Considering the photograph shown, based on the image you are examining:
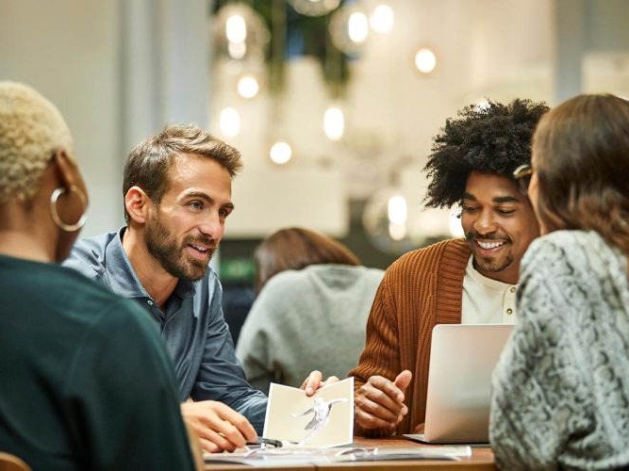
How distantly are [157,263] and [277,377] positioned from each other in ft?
5.14

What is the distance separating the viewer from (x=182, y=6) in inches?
201

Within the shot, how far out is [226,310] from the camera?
5.47 metres

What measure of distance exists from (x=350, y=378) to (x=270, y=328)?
65.9 inches

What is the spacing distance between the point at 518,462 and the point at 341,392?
0.62 meters

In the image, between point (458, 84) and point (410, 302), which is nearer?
point (410, 302)

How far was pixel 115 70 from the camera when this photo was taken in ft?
16.4

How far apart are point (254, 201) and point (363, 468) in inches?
251

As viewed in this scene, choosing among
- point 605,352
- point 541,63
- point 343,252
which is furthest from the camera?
point 541,63

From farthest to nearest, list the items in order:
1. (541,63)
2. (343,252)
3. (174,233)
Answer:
(541,63), (343,252), (174,233)

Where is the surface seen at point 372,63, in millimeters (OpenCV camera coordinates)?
(475, -1421, 8793)

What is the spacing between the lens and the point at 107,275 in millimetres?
2771

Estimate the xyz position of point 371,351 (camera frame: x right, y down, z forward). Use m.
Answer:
(0.16, 0.32, 2.94)

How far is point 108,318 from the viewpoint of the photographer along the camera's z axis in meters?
1.68

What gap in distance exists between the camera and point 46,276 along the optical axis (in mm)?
1710

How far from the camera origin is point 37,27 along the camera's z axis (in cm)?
485

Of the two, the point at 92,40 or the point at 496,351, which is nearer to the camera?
the point at 496,351

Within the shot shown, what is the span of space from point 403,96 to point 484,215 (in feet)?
19.6

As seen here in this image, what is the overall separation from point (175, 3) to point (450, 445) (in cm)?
324

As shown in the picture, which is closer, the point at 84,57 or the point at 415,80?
the point at 84,57

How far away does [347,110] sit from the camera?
8664 mm

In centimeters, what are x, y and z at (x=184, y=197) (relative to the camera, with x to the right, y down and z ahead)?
(-35, -10, 285)

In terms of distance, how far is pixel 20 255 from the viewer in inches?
69.9
